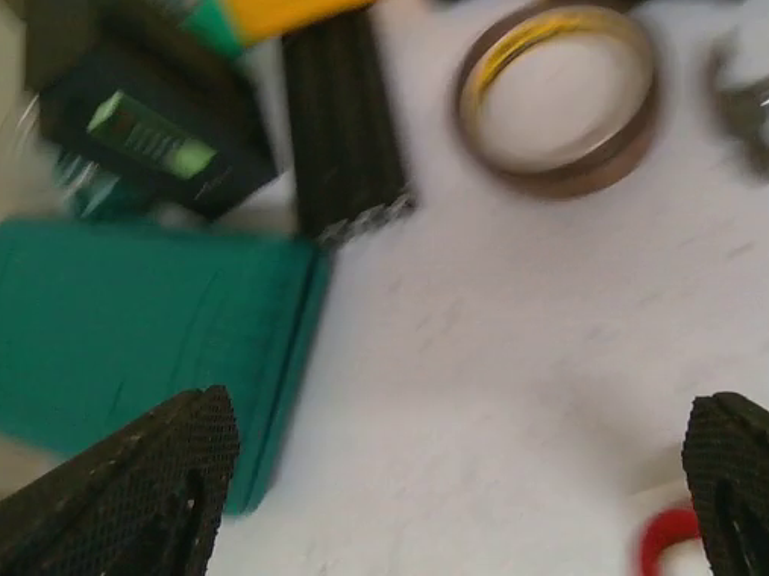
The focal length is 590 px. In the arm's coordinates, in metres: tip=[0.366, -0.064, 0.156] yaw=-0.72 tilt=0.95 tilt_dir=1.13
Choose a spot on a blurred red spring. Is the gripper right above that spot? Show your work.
Blurred red spring: at (669, 540)
Going straight down, the gripper lands at: (612, 468)
Error right in the picture ≈ 0.018 m
Error up in the picture ≈ -0.023 m
Picture right, in the arm's axes = (cos(yaw), sin(yaw)) = (cos(-0.72), sin(-0.72)) = (0.752, -0.659)
Picture up, in the arm's axes = (-sin(yaw), cos(yaw)) = (0.659, 0.752)
Move = error right × picture right + error up × picture up = 0.018 × (0.752, -0.659) + (-0.023) × (0.659, 0.752) = (-0.002, -0.029) m
Target = tip + move = (0.366, -0.064) + (-0.002, -0.029) = (0.364, -0.093) m
Length of the move = √((-0.002)² + (-0.029)²) = 0.029 m
Lined up (within 0.02 m)? 0.029 ≥ 0.02, so no
